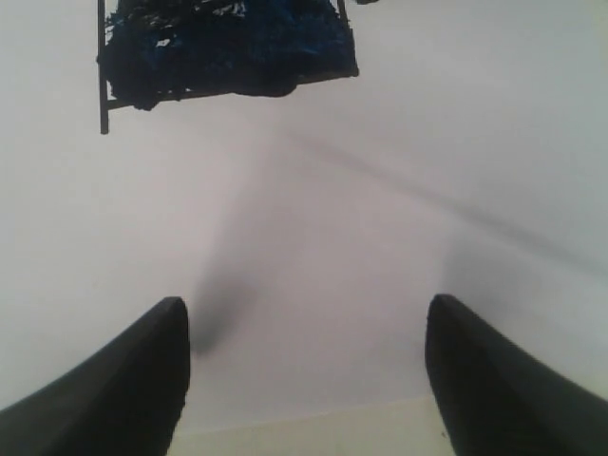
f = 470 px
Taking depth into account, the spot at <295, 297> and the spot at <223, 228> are 3.0cm apart.
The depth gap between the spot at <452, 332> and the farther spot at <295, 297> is 3.1cm.
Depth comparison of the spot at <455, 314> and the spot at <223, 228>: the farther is the spot at <223, 228>.
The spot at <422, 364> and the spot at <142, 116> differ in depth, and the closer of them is the spot at <422, 364>.
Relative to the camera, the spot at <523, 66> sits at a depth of 14.9cm.
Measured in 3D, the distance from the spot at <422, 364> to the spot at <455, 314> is 2.9cm.
